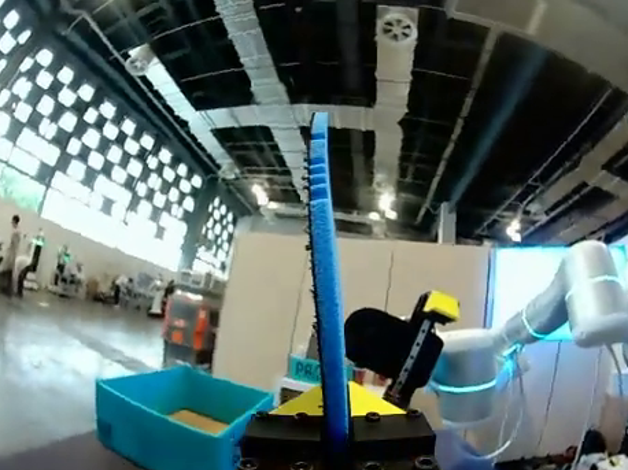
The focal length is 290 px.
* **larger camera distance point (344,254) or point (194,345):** point (194,345)
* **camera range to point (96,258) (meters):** 5.4
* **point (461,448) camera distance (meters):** 0.6
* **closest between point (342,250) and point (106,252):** point (342,250)
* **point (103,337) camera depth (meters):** 4.0
